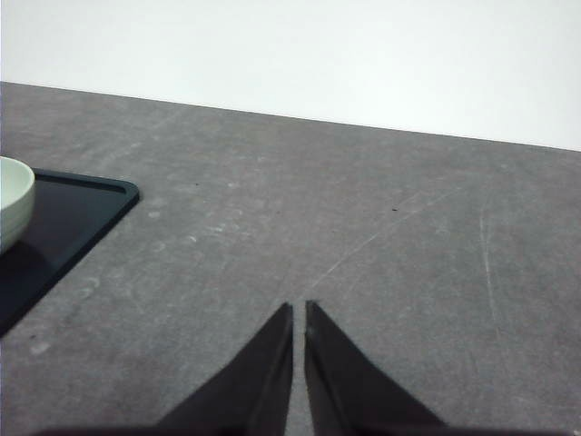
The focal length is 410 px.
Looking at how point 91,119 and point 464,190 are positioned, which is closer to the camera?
point 464,190

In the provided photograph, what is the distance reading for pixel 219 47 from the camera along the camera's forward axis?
675mm

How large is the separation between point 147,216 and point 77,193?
82mm

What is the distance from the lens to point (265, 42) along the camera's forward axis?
0.663 meters

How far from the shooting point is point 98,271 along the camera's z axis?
0.329 metres

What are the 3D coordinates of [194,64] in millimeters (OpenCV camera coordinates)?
(-174, -257, 692)

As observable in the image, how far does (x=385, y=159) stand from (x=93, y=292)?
0.422 meters

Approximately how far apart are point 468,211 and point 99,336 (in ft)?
1.296

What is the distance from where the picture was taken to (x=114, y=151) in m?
0.528

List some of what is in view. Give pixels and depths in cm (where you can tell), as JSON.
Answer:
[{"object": "tray", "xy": [78, 213], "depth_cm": 38.9}, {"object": "bowl", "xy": [12, 201]}]

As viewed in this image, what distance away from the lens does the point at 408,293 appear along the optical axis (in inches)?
13.36

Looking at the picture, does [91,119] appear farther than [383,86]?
No

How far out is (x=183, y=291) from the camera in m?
0.318

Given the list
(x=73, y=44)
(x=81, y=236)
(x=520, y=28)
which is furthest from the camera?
(x=73, y=44)

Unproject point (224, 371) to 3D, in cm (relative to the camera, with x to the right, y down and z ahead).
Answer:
(-1.5, 3.1, 8.4)

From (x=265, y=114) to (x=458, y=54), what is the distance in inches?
12.82

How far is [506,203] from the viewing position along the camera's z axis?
504 millimetres

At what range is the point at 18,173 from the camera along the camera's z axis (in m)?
0.339
